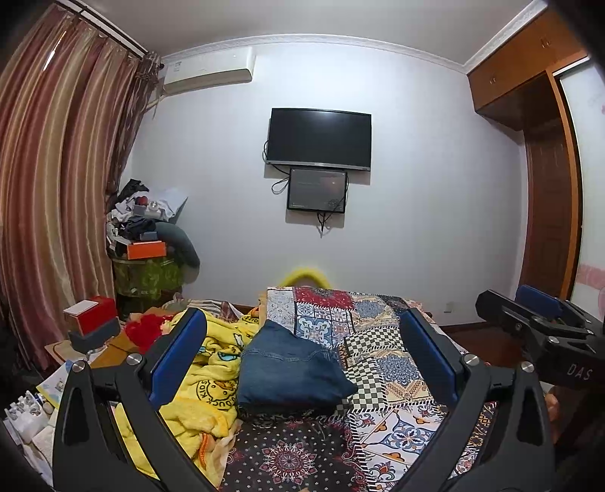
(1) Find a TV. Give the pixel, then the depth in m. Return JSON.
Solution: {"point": [320, 137], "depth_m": 1.46}
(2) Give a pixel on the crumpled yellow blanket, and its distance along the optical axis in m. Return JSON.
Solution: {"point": [212, 374], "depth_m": 0.46}
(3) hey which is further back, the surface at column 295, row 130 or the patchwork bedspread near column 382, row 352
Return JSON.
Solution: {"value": "surface at column 295, row 130"}
